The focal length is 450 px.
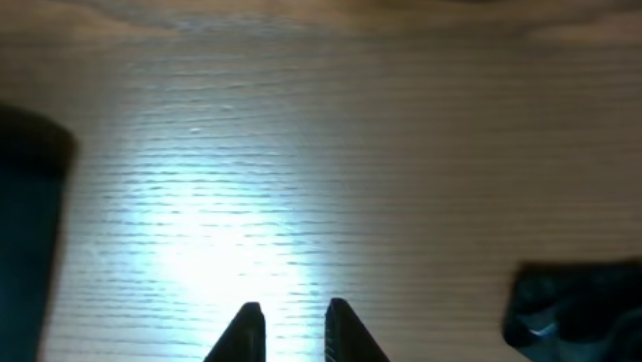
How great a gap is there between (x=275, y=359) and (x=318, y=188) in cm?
9.8

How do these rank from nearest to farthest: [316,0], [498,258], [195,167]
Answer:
1. [316,0]
2. [195,167]
3. [498,258]

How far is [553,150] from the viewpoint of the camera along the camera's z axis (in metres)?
0.197

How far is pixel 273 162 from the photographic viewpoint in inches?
7.58

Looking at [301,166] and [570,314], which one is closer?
[301,166]

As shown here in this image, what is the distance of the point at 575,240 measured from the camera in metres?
0.213

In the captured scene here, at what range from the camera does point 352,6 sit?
0.171 metres

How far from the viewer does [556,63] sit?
0.183m

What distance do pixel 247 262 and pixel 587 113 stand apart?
16.2 cm

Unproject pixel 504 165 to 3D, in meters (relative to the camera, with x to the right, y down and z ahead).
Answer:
(0.079, -0.007, 0.198)

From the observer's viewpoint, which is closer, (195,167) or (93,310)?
(195,167)

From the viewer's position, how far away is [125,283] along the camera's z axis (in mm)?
211

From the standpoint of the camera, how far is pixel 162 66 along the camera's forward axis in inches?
6.90

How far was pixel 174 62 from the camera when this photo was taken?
6.89 inches

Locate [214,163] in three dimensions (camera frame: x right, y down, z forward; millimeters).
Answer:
(-47, -7, 191)

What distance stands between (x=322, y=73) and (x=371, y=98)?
0.075ft

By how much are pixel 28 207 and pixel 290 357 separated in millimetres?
146

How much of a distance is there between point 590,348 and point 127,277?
0.219 metres

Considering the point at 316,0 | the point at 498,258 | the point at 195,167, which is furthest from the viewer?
the point at 498,258

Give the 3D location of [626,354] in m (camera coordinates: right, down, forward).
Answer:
(0.138, 0.078, 0.210)

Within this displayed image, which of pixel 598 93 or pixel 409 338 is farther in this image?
pixel 409 338

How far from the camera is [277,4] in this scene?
0.555ft
